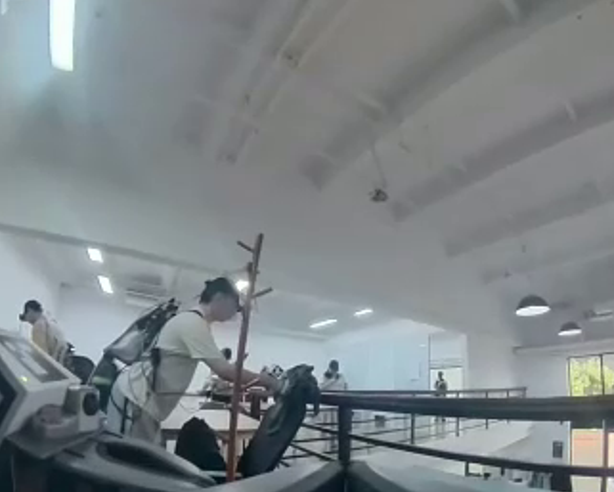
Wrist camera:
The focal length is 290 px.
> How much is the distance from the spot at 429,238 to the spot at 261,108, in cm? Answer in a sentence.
The spot at 261,108 lies at a distance from the spot at 429,238 of about 369.6 centimetres.
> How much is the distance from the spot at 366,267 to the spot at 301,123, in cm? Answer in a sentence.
The spot at 301,123 lies at a distance from the spot at 366,267 of about 251.3 centimetres.
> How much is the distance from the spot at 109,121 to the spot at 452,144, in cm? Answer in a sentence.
The spot at 452,144 lies at a distance from the spot at 109,121 of about 417.2 centimetres.
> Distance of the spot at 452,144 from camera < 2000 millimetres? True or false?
False.
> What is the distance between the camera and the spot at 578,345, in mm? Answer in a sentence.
The distance between the lens and the spot at 578,345 is 4663 millimetres.
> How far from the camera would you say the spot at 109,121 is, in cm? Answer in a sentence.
The depth of the spot at 109,121 is 316.8 centimetres.
